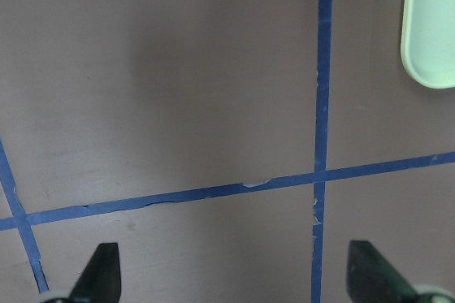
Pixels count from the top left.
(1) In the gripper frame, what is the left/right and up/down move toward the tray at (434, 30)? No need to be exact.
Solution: 6 in right; 4 in up
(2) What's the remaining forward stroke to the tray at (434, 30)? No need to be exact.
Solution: Approximately 6 in
